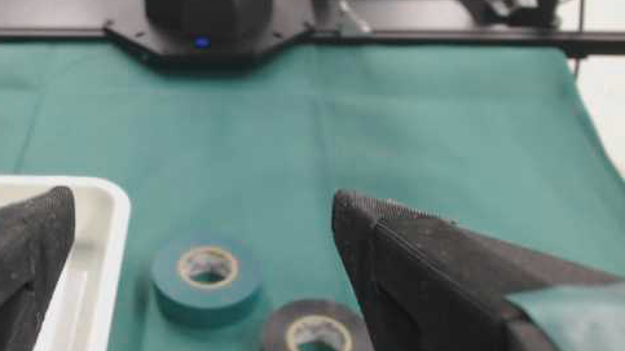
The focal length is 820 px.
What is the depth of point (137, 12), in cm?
79.6
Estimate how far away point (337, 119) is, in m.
0.693
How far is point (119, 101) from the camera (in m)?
0.713
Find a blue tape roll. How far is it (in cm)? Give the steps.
Location: (206, 277)
Opposite edges: (154, 281), (259, 281)
Apparent span = 259 - 154 = 105 px
Actual span ~ 6.5 cm
Depth = focal length * actual span / apparent span = 820 * 6.5 / 105 = 50.8 cm
